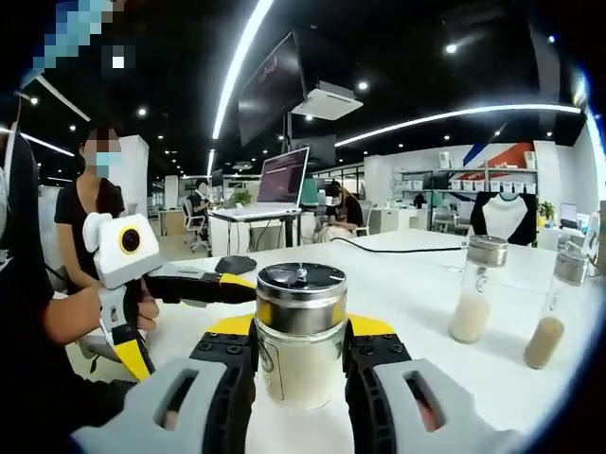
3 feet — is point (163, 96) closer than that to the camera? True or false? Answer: false
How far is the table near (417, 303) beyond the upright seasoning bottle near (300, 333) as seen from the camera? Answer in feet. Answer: 0.6 feet
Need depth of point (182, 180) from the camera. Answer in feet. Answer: 18.1 feet
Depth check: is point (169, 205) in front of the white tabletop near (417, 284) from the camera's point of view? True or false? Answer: false
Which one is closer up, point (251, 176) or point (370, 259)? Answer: point (370, 259)
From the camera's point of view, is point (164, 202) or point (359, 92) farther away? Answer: point (164, 202)
